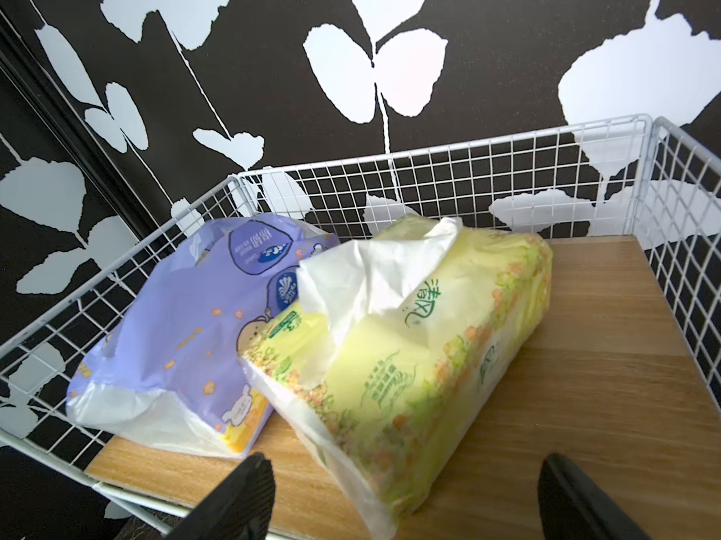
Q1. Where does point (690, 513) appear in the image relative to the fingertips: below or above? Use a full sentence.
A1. Point (690, 513) appears below the fingertips in the image.

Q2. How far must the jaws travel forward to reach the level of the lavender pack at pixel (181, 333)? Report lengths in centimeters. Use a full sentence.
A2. The fingertips would draw level with the lavender pack at pixel (181, 333) after a forward move of 5.0 centimeters.

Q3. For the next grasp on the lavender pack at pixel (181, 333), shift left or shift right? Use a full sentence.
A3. The lavender pack at pixel (181, 333) lies to the gripper's left.

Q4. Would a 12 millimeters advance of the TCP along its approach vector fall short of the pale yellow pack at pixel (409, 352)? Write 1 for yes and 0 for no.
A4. 1

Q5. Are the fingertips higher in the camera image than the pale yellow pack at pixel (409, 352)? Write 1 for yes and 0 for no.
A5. 0.

